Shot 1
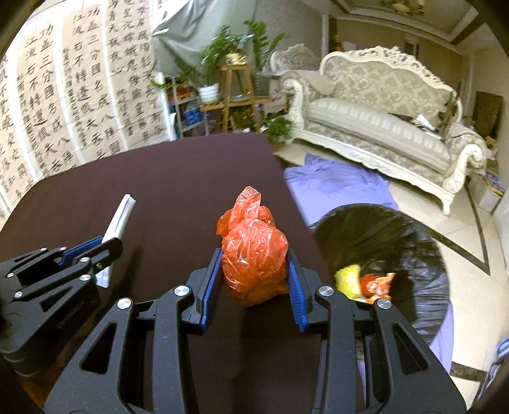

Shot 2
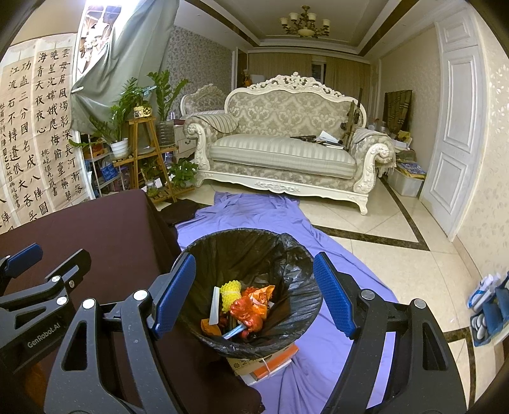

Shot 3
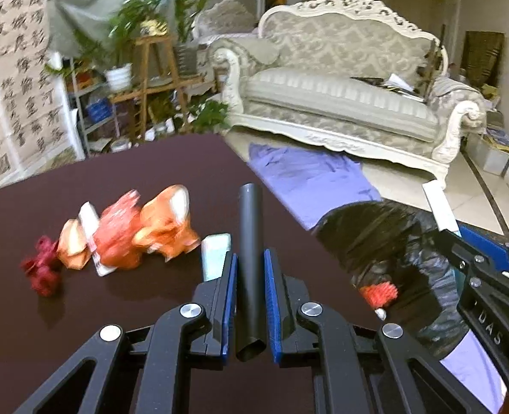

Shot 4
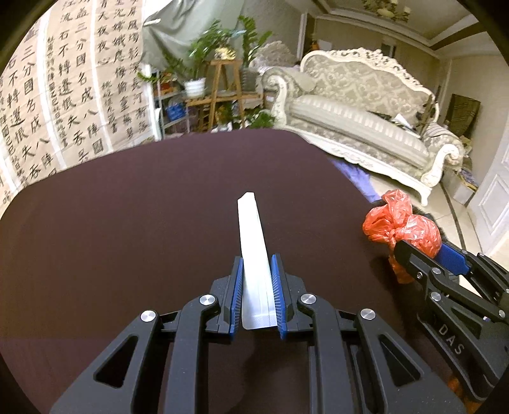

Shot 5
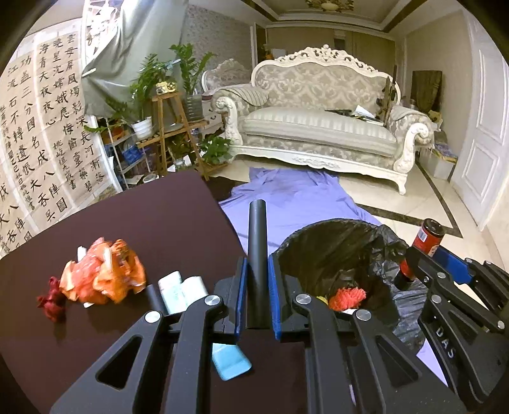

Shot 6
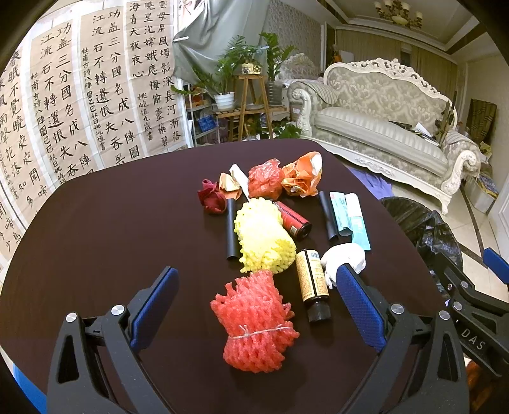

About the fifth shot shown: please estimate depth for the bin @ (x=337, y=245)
34.7cm
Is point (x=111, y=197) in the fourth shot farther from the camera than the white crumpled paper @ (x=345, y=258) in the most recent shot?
Yes
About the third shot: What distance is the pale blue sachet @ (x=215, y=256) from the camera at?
22.3cm
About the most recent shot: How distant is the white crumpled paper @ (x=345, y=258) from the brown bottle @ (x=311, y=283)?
3.8cm
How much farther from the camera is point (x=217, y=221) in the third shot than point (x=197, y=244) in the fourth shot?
9.6cm
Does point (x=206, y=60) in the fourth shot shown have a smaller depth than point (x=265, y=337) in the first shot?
No
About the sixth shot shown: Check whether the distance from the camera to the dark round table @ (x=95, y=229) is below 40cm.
Yes
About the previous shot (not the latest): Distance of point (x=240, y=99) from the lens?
141.1cm
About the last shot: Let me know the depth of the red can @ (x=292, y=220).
21.1cm
